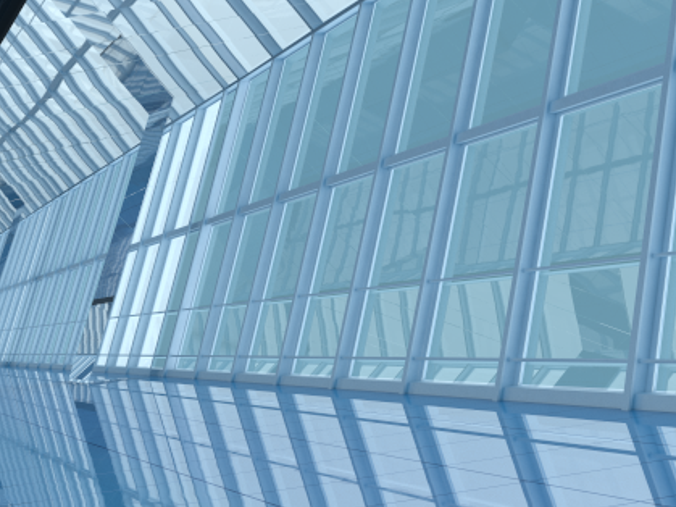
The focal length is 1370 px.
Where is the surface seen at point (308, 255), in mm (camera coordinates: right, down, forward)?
(-335, -3, 17169)

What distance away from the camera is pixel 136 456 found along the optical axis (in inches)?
383

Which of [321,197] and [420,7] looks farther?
[321,197]

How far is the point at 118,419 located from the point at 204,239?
30.9 ft

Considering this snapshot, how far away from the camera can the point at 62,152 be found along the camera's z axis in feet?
92.8

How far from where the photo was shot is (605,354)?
120ft

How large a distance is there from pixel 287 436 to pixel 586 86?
2954 centimetres

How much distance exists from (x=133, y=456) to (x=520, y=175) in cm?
2657

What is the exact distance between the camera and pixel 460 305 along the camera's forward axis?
3336 cm

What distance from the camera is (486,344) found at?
1328 inches

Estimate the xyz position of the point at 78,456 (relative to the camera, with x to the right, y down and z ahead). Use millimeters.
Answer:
(-1694, 1244, 10183)

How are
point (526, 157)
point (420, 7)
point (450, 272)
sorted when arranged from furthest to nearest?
point (526, 157), point (450, 272), point (420, 7)

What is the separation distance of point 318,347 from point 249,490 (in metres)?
25.4

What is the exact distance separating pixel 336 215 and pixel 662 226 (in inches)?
964

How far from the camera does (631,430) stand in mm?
8178

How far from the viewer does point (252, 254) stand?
3581 cm

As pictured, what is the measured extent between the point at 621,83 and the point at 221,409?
513 cm

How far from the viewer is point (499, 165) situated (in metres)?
35.2

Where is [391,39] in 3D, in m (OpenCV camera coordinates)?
(1.34, -5.49, 36.66)

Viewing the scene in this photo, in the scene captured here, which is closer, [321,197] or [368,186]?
[321,197]

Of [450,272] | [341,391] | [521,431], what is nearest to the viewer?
[521,431]

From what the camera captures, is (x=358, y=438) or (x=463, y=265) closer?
(x=358, y=438)

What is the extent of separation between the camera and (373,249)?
1523 centimetres
